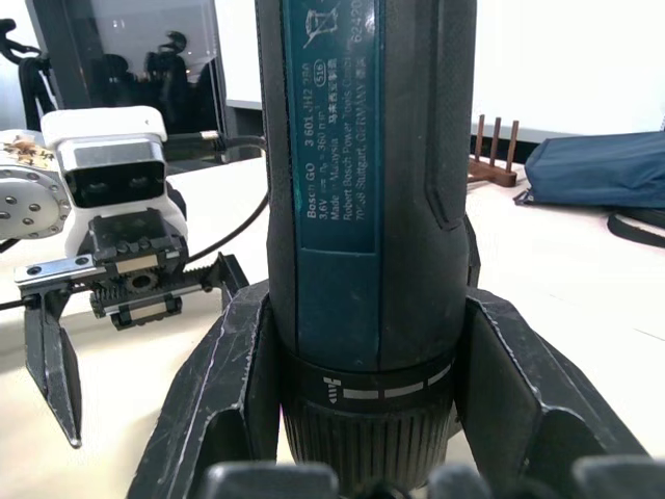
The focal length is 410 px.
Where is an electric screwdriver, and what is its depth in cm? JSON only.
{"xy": [368, 78], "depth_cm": 5.9}
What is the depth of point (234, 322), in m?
0.07
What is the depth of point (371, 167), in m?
0.06
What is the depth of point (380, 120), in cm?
6.0
